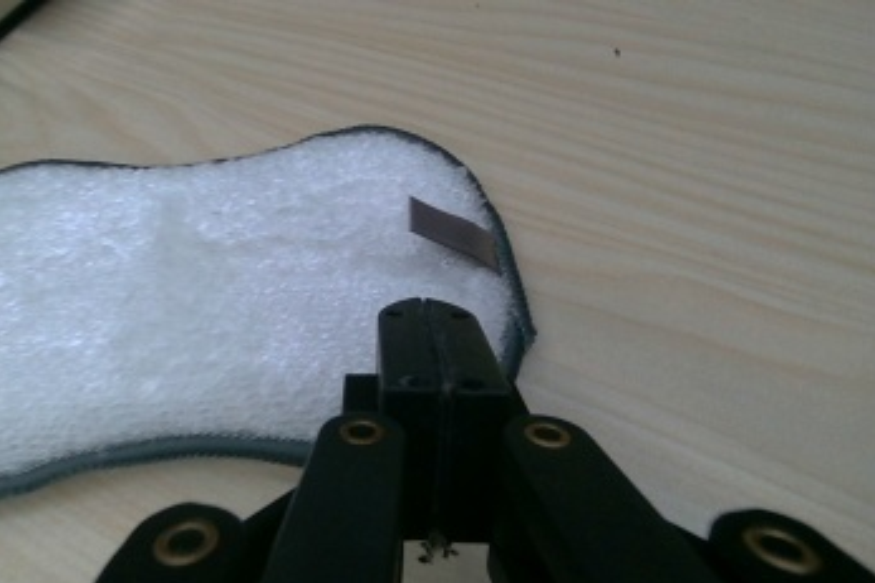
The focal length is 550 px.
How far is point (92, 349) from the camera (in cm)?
14.4
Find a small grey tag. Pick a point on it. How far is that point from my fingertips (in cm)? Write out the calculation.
Where the fingertips would meet: pixel (410, 334), depth ≈ 11.2 cm
Small grey tag: pixel (440, 225), depth ≈ 15.4 cm
Ahead = object depth - fingertip depth = 15.4 - 11.2 = 4.2 cm
Right of the fingertips ≈ 1.2 cm
Down from the fingertips ≈ -2.8 cm
Distance = √(ahead² + right² + down²) = √(4.2² + 1.2² + (-2.8)²) = 5.2 cm
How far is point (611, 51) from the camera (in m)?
0.193
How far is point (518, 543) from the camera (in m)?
0.068
